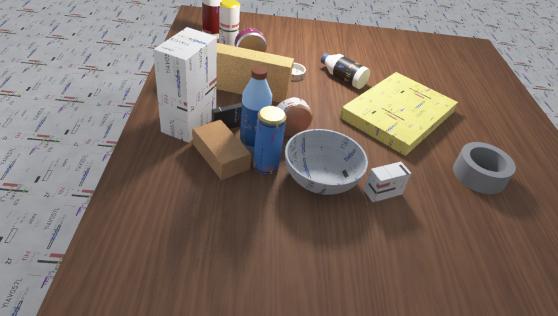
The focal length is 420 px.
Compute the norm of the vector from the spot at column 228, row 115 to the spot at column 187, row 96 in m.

0.121

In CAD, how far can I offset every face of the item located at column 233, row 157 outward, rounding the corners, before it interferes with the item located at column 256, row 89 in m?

0.020

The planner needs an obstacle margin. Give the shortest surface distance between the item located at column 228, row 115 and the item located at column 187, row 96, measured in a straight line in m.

0.016

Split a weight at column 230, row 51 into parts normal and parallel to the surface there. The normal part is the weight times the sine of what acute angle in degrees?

90

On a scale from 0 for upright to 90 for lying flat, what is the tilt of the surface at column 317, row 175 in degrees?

90

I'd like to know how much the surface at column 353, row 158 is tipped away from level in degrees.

64

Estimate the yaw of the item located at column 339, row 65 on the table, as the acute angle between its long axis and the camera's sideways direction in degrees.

44

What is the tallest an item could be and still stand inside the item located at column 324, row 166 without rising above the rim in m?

0.059

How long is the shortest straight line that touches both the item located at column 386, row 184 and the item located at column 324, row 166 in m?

0.008

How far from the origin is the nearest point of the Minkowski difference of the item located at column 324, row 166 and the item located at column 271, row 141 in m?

0.007

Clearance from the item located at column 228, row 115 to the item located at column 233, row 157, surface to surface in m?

0.012

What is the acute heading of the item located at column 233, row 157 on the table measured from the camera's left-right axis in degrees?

55

